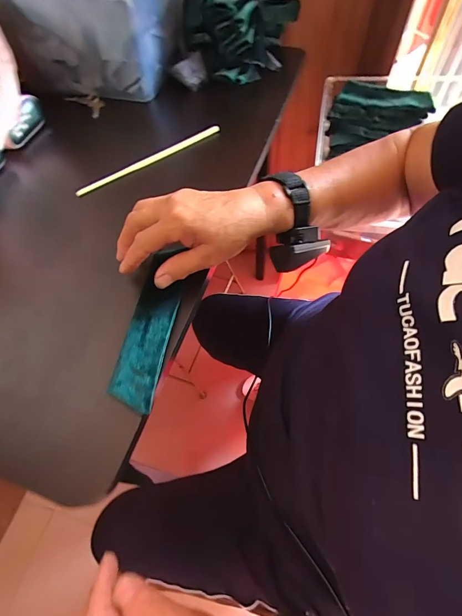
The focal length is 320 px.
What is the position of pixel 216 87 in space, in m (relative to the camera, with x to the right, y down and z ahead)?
(-0.026, -0.384, 0.565)

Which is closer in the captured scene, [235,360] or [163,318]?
[163,318]

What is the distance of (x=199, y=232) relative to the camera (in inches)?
11.65

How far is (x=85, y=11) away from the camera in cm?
42.8

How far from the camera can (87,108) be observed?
545 millimetres

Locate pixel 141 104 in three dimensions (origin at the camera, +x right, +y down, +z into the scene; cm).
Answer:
(-15.3, -34.8, 55.5)

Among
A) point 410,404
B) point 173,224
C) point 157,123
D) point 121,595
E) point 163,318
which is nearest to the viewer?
point 410,404

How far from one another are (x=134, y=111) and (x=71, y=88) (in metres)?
0.11

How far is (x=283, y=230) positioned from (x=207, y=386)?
794 mm

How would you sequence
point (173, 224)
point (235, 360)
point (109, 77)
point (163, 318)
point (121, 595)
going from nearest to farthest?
point (121, 595) < point (173, 224) < point (163, 318) < point (109, 77) < point (235, 360)

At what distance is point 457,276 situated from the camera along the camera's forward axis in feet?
0.57

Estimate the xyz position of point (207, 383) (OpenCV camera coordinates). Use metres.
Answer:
(-0.076, 0.244, 1.045)

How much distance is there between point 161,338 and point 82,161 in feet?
1.51

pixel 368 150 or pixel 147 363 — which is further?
pixel 368 150

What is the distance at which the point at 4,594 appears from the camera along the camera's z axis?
0.87 meters

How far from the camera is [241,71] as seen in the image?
0.55 metres

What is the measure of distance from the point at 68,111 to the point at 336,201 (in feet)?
1.60

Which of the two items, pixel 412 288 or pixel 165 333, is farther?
pixel 165 333

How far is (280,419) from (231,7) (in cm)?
59.2

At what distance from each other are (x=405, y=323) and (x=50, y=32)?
61.6cm

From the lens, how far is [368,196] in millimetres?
347

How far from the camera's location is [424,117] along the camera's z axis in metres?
0.63

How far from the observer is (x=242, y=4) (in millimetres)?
498
